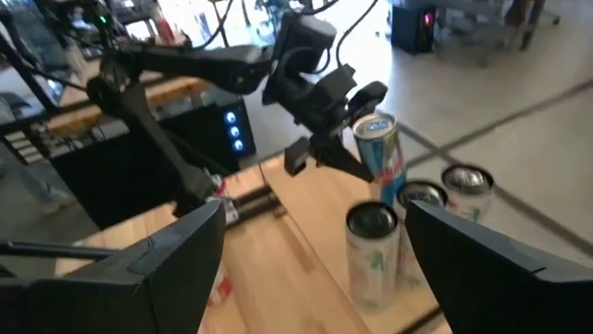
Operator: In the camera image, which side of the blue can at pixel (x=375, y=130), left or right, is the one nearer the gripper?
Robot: Left
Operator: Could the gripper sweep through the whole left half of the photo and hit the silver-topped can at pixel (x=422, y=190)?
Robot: No
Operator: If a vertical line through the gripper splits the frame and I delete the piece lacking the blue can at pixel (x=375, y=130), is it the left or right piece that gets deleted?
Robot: Left
